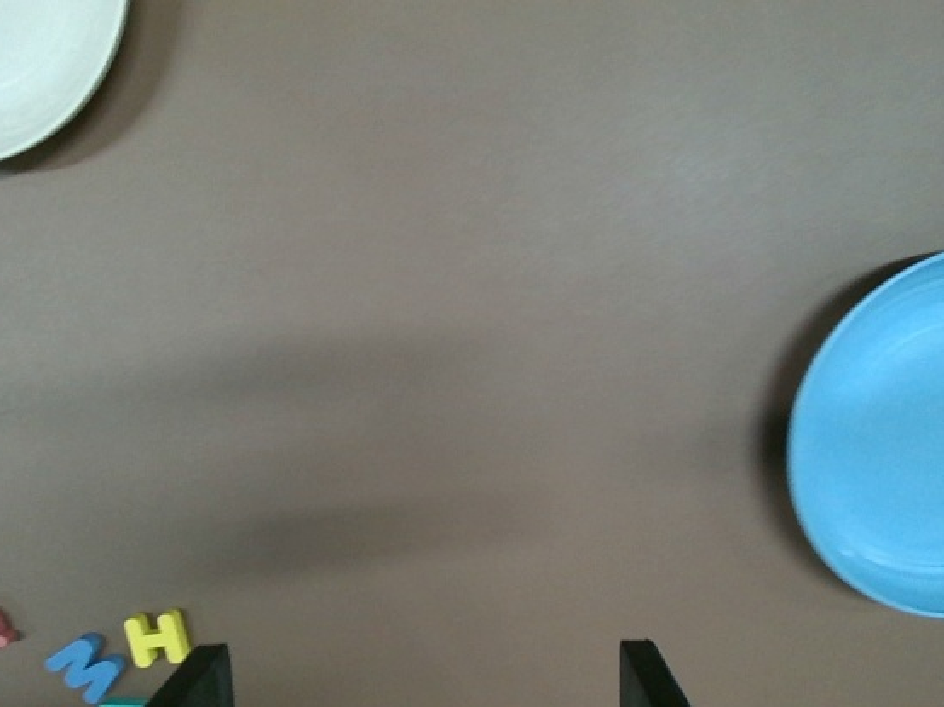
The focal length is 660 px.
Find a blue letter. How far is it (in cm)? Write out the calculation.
Pixel: (79, 655)
Edges: (67, 646), (112, 684)
Span in the image = √((112 - 67)² + (684 - 646)²) = 59 px
Actual span ≈ 3.5 cm
Distance from the camera = focal length · actual span / span in the image = 660 · 3.5 / 59 = 39.2 cm
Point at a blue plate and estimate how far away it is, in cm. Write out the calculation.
Pixel: (900, 430)
Edges: (899, 273), (899, 609)
Span in the image = 609 - 273 = 336 px
Actual span ≈ 17.9 cm
Distance from the camera = focal length · actual span / span in the image = 660 · 17.9 / 336 = 35.2 cm
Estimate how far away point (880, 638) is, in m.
0.382
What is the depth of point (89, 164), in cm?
33.9
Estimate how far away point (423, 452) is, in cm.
36.5
